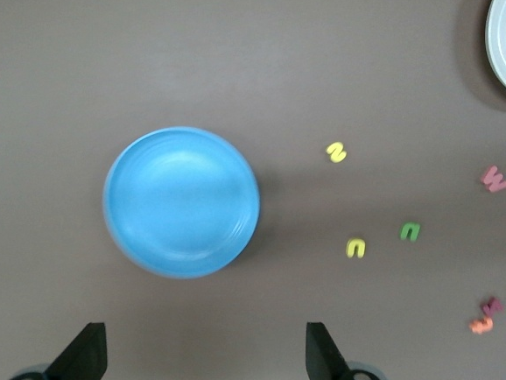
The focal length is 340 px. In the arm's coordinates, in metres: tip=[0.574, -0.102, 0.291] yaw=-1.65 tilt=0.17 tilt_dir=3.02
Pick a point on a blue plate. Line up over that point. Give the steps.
Blue plate: pixel (182, 193)
Going straight down, the gripper lands at: (222, 192)
Gap right in the image ≈ -0.052 m
Gap up in the image ≈ 0.000 m
Image right, in the arm's axes = (cos(yaw), sin(yaw)) = (cos(-1.65), sin(-1.65)) = (-0.079, -0.997)
Image up, in the arm's axes = (-sin(yaw), cos(yaw)) = (0.997, -0.079)
Move = gap right × image right + gap up × image up = -0.052 × (-0.079, -0.997) + 0.000 × (0.997, -0.079) = (0.004, 0.052) m
Target = tip + move = (0.574, -0.102) + (0.004, 0.052) = (0.578, -0.050) m
Distance to move = √(0.004² + 0.052²) = 0.052 m
Lined up to begin with (within 0.02 m)? 0.052 ≥ 0.02, so no
